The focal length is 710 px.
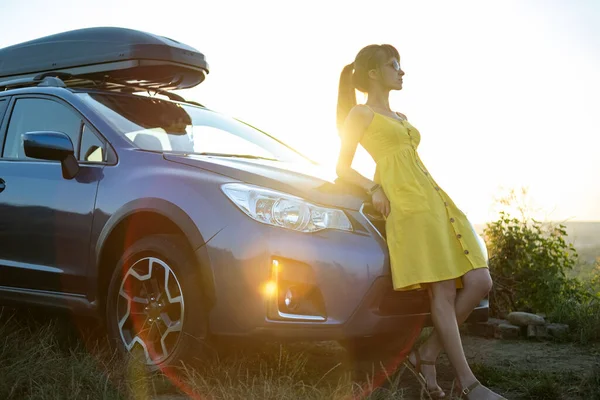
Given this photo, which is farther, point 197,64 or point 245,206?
point 197,64

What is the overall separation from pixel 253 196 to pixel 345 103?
1015mm

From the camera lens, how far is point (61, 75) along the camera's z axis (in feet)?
17.1

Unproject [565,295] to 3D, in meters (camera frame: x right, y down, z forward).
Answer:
(2.47, 0.89, 6.57)

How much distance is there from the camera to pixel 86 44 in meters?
5.11

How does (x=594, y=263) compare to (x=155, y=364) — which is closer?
(x=155, y=364)

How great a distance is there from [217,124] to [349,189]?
1.51 m

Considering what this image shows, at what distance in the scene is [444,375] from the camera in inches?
168

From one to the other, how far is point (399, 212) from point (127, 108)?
1.93m

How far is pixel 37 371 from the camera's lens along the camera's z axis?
338 cm

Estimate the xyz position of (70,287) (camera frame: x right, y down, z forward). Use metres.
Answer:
(-1.35, 0.51, 4.16)

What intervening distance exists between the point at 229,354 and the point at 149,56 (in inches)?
85.4

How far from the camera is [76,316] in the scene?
464 centimetres

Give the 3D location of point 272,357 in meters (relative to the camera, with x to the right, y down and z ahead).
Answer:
(-0.16, 0.92, 4.12)

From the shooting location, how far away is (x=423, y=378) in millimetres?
3721

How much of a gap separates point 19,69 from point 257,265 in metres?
3.35

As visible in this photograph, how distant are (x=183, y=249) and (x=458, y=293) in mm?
1471

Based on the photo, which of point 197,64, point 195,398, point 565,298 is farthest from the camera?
point 565,298

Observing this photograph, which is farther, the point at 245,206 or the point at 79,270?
the point at 79,270

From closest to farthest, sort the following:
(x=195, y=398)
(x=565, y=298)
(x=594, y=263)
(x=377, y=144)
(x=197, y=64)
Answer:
1. (x=195, y=398)
2. (x=377, y=144)
3. (x=197, y=64)
4. (x=565, y=298)
5. (x=594, y=263)

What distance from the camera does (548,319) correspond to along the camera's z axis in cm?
590

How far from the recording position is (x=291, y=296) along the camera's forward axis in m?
3.37

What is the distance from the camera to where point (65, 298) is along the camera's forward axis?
4.18 metres
